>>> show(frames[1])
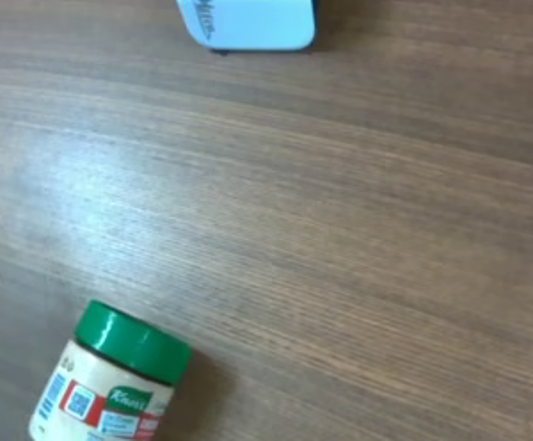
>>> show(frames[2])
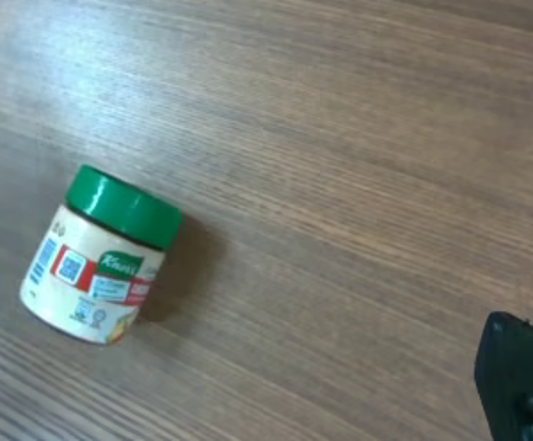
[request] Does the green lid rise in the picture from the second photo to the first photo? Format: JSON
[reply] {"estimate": "no"}
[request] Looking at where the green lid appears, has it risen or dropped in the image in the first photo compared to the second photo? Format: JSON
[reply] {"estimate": "dropped"}
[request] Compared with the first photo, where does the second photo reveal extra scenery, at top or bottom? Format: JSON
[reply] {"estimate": "bottom"}
